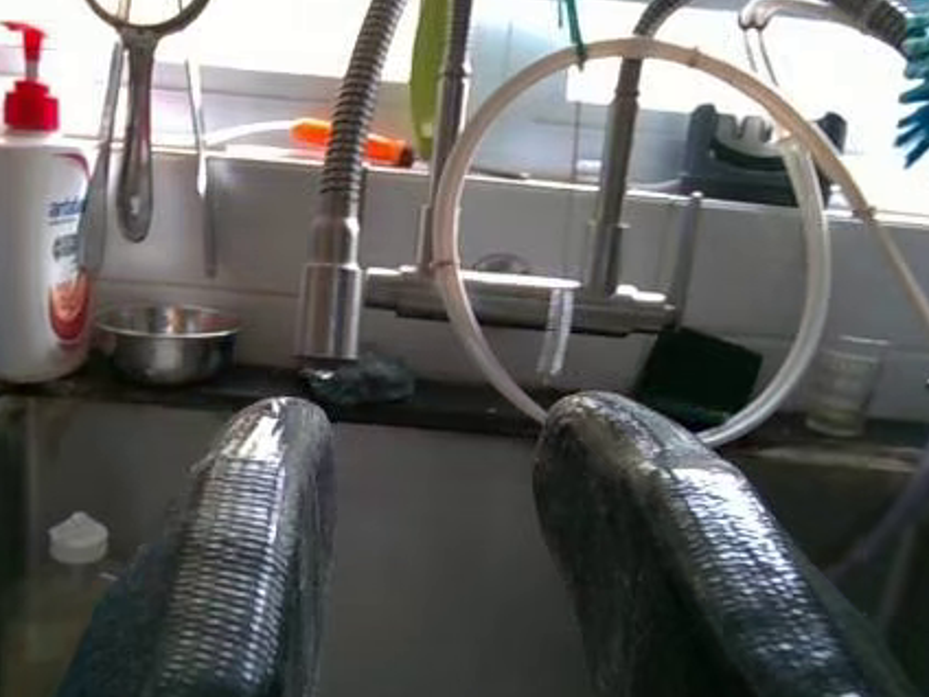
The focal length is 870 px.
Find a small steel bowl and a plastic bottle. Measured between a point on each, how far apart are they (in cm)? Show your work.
Small steel bowl: at (156, 343), depth ≈ 49.3 cm
Plastic bottle: at (29, 174), depth ≈ 45.9 cm
Offset across the image ≈ 10.6 cm
Depth offset = 49.3 - 45.9 = 3.4 cm
Distance = √(offset across the image² + depth offset²) = √(10.6² + 3.4²) = 11.1 cm
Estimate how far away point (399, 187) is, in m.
0.517
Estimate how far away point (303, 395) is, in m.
0.503
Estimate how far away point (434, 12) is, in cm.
49.1
